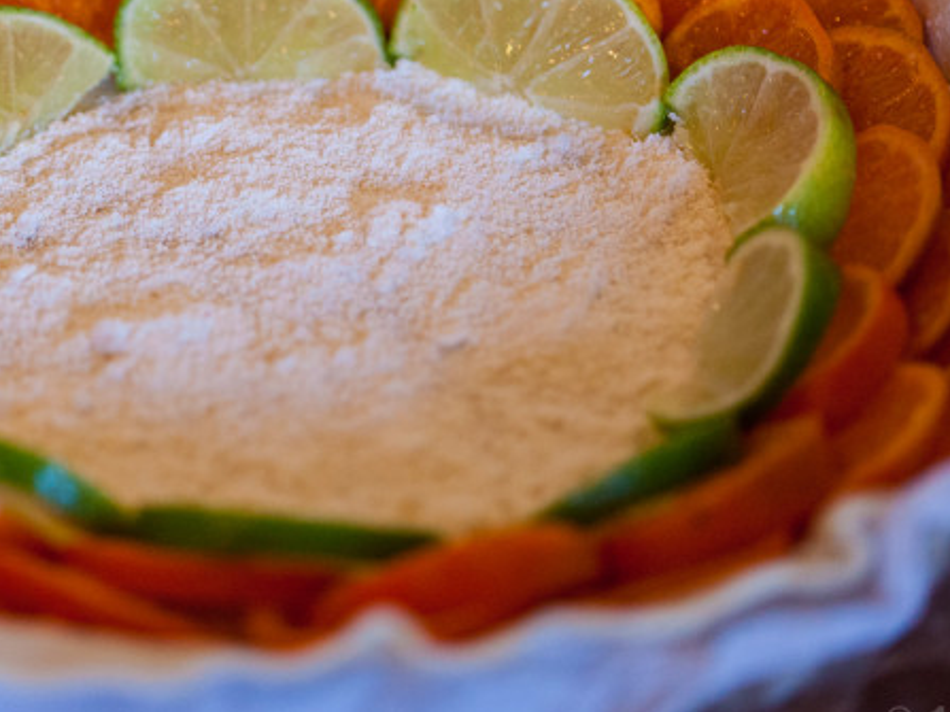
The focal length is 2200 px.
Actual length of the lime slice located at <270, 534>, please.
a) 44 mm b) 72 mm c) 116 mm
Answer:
a) 44 mm
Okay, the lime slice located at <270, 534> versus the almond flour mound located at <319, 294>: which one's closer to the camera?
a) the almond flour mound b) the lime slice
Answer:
b) the lime slice
